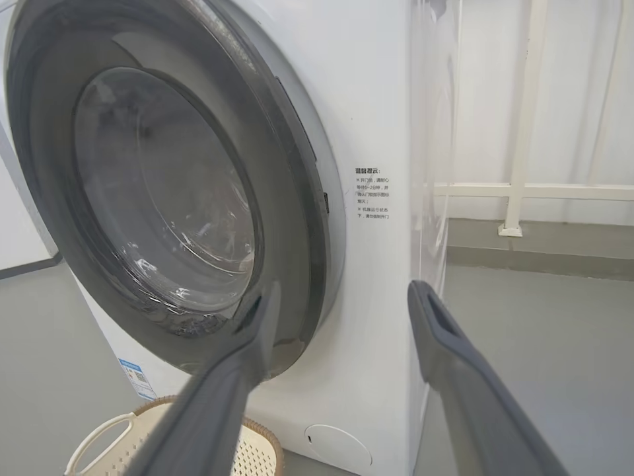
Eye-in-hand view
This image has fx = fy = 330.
Seen from the camera, pixel (x=617, y=252) lies at a depth of 78.7 cm.
Seen from the camera, pixel (x=598, y=347) lies at a depth of 61.4 cm.
Seen from the camera, pixel (x=325, y=365) lies at a depth of 37.9 cm.
Seen from the camera, pixel (x=53, y=253) lies at a depth of 136.4 cm.
Seen from the camera, pixel (x=147, y=55) lies at a depth of 26.9 cm.
